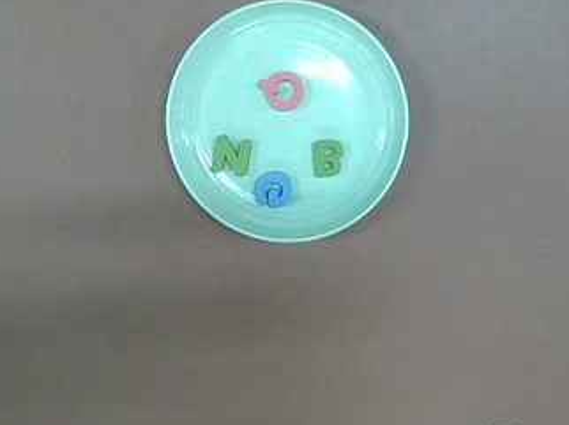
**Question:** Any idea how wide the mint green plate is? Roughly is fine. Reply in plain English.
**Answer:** Around 20 cm, I'd say.

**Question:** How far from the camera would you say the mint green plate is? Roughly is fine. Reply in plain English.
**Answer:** Roughly 58 cm from the viewpoint.

